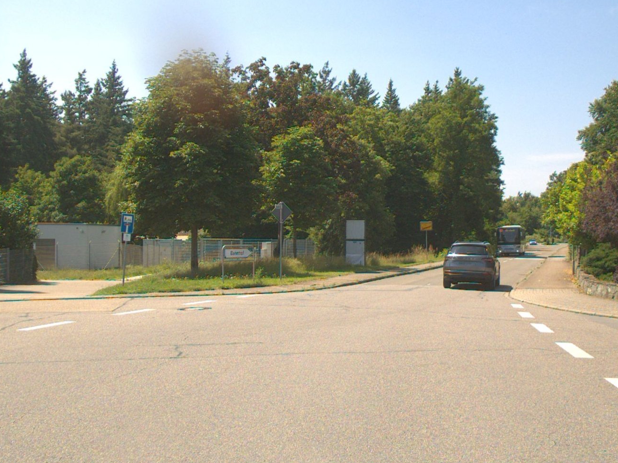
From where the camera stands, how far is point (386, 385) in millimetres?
7976

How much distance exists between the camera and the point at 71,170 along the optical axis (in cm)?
7828

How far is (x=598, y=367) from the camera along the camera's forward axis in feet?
29.5

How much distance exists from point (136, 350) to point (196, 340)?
1.30 m

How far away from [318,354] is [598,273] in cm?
1885

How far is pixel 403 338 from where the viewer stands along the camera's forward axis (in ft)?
38.5

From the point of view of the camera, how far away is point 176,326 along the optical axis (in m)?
13.3

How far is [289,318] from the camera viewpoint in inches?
584

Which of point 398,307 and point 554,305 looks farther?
point 554,305

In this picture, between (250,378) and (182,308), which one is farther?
(182,308)

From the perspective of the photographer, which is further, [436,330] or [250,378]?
[436,330]

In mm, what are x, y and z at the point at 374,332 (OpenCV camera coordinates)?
(1052, 1553, 12370)

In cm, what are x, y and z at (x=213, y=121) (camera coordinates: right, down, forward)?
(-422, -465, 3412)

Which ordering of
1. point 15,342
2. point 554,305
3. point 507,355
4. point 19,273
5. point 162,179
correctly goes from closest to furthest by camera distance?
point 507,355 < point 15,342 < point 554,305 < point 162,179 < point 19,273

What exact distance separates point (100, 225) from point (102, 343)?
59.8 meters

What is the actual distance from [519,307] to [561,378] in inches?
397

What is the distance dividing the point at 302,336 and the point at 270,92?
1310 inches

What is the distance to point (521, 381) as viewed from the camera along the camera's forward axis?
26.9 ft

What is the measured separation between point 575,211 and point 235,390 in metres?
23.9

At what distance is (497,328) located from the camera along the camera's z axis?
42.7 ft

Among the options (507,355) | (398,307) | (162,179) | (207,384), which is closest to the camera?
(207,384)

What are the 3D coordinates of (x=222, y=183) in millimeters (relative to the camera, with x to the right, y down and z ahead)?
(-3752, -2001, 33599)

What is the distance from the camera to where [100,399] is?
726 cm
